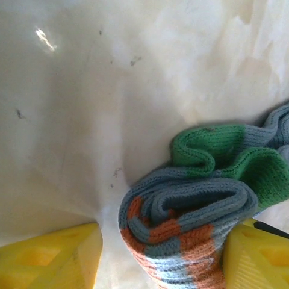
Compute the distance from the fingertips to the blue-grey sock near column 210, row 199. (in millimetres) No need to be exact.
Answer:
25
